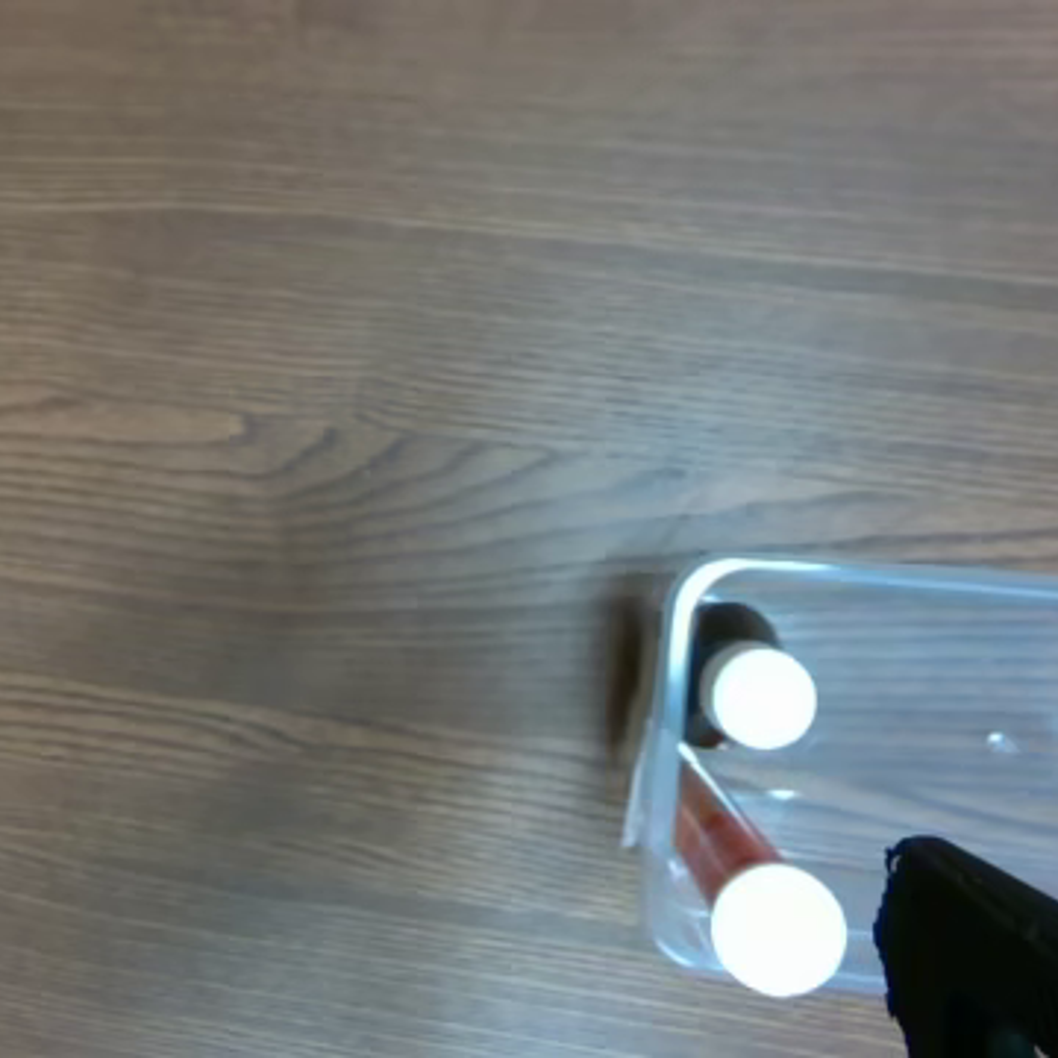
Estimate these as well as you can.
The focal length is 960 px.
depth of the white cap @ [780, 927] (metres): 0.255
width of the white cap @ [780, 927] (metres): 0.035
